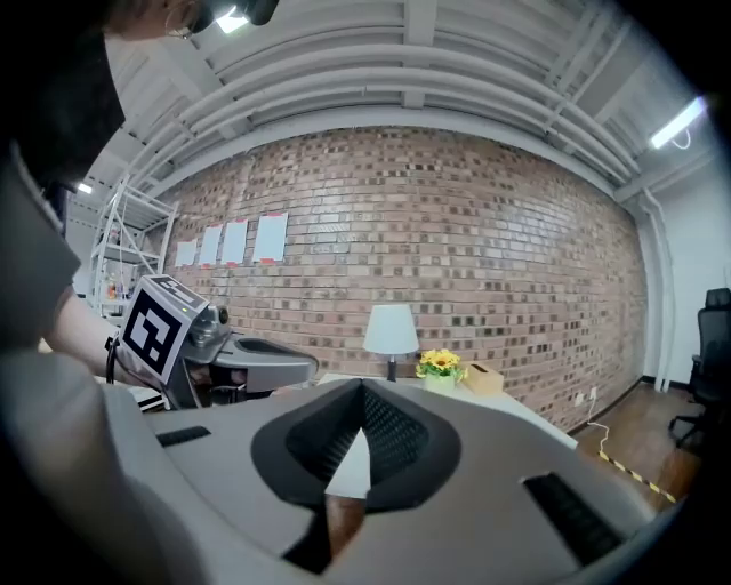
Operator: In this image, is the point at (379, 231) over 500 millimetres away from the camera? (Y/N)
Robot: Y
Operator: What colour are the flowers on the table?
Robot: The flowers are yellow.
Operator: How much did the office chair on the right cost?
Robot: I can't tell its price from the photo.
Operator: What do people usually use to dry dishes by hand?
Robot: A tea towel.
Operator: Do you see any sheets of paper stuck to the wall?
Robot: Yes, several sheets are stuck to the brick wall.
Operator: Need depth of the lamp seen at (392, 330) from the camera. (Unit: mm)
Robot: 572
